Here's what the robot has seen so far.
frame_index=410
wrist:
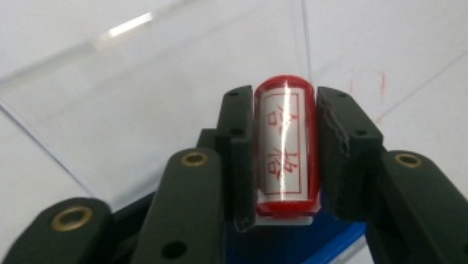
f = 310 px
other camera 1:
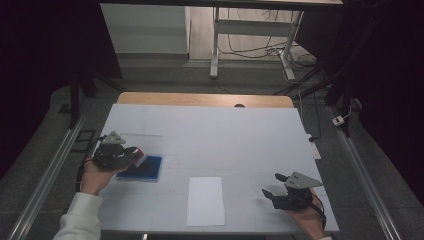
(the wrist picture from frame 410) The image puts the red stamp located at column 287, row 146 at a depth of nine centimetres.
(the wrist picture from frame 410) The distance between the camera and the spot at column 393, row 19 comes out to twenty-four centimetres.
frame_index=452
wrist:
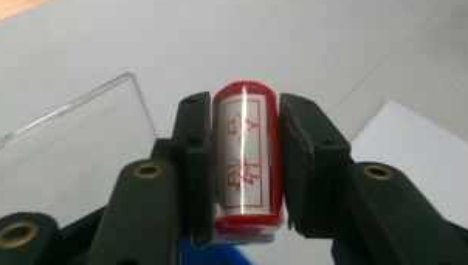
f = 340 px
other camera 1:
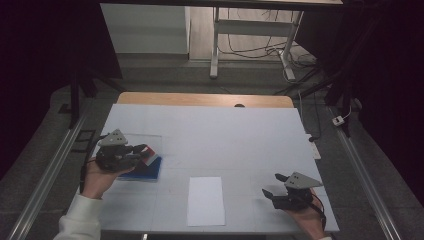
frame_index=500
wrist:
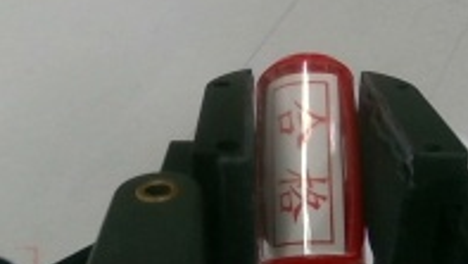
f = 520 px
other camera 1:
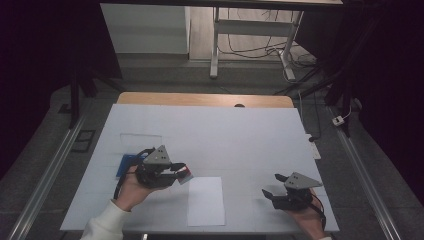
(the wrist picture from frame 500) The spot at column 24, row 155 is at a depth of twenty-four centimetres.
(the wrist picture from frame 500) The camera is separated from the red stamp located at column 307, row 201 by nine centimetres.
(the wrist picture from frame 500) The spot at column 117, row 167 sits twenty-four centimetres from the camera.
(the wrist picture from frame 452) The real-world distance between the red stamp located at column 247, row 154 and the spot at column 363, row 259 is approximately four centimetres.
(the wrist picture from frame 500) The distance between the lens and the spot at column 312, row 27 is twenty-nine centimetres.
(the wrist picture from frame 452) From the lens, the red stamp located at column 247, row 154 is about ten centimetres away.
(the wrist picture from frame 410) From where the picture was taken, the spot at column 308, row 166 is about nine centimetres away.
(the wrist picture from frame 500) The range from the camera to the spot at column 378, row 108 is ten centimetres.
